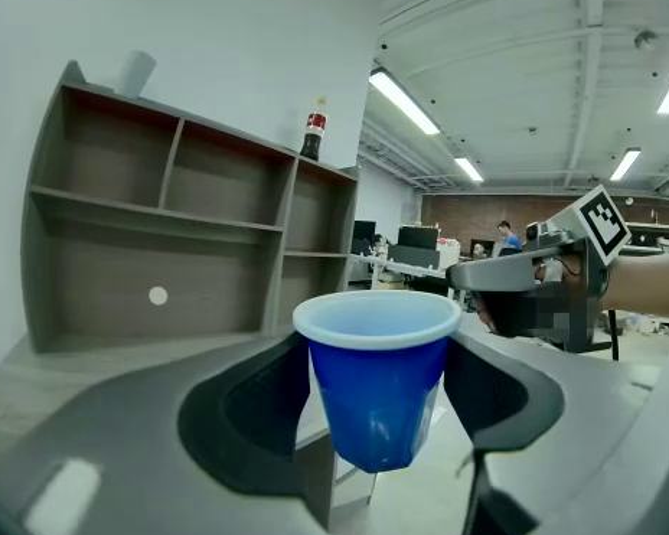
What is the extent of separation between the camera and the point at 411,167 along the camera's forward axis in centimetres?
432.7

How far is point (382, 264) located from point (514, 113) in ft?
9.26

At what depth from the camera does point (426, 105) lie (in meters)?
2.22

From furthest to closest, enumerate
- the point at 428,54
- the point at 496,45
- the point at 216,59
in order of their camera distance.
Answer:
the point at 428,54
the point at 496,45
the point at 216,59

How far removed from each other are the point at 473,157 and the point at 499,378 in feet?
15.36

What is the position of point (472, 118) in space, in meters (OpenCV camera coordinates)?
(1.876, -2.055, 2.190)

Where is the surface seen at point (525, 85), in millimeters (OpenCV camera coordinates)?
(2004, -1922, 1257)

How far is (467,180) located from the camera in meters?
4.28

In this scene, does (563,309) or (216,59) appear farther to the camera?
(216,59)

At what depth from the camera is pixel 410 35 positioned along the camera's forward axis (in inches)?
47.58

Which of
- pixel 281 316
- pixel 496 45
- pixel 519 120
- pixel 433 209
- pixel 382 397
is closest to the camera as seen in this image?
pixel 382 397

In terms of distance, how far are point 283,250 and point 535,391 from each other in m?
0.61

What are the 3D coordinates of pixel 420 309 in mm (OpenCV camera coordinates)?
(47, 25, 117)

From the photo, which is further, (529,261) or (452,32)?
(452,32)

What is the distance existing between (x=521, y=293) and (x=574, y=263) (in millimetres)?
61

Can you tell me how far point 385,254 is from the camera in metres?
3.32

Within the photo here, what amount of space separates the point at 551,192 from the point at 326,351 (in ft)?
19.79

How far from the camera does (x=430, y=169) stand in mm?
4206

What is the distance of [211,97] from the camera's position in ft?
1.62

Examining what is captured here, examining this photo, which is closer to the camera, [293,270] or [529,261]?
[529,261]

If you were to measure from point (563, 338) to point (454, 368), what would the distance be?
16.1cm

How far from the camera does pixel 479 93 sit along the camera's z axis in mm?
1662

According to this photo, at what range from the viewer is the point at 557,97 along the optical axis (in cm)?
116.7
